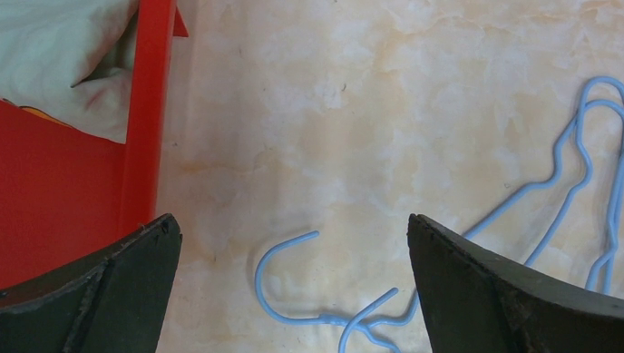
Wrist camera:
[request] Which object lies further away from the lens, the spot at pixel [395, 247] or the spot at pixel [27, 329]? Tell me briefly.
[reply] Probably the spot at pixel [395, 247].
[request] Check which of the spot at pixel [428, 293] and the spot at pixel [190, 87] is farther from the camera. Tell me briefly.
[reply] My answer is the spot at pixel [190, 87].
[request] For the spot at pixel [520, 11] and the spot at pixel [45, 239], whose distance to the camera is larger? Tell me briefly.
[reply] The spot at pixel [520, 11] is further away.
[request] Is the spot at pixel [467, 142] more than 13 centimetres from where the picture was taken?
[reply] Yes
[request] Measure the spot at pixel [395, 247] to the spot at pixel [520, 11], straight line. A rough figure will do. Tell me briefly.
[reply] Roughly 19 centimetres.
